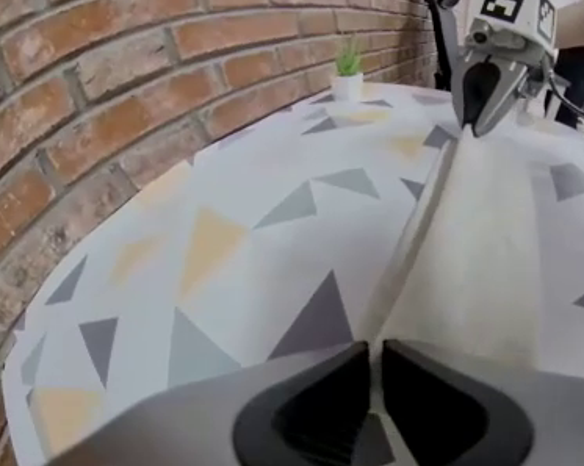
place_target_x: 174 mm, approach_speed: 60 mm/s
**Tell me the distance from the viewpoint to the towel at x=489, y=246. Report lengths in mm.**
125 millimeters

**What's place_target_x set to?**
place_target_x is set to 174 mm.

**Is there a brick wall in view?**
Yes, a brick wall runs along the edge of the table.

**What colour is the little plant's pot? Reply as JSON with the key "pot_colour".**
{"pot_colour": "white"}

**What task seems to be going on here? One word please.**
Folding

